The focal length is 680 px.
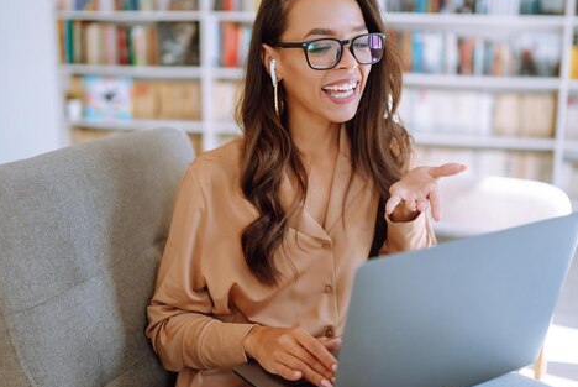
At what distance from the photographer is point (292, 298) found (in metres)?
1.31

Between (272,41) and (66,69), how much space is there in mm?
3575

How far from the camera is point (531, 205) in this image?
1.77 m

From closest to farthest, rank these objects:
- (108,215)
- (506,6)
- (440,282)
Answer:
1. (440,282)
2. (108,215)
3. (506,6)

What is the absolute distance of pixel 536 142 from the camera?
3.88m

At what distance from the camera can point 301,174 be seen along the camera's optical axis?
1.38 m

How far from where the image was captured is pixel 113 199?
127cm

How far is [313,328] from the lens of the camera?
1.30m

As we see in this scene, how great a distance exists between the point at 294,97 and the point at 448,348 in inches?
26.9

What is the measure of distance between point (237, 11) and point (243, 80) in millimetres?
2891

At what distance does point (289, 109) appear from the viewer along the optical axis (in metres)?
1.44

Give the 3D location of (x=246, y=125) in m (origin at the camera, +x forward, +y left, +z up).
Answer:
(1.43, 0.09, 0.14)

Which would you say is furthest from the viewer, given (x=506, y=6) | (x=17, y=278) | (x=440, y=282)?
(x=506, y=6)

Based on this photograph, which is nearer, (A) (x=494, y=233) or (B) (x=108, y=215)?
(A) (x=494, y=233)

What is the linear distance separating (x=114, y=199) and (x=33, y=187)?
0.18 meters

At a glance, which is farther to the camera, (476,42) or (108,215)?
(476,42)

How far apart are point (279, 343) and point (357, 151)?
503 millimetres

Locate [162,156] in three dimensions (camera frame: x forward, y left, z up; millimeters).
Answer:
(1464, 269, 79)

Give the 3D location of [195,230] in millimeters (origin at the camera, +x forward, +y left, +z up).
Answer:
(1271, 172, -69)

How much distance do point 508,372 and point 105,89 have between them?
3.93m

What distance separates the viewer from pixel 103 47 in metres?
4.54

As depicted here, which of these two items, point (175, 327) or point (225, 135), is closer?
point (175, 327)

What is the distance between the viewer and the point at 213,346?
1.19 meters
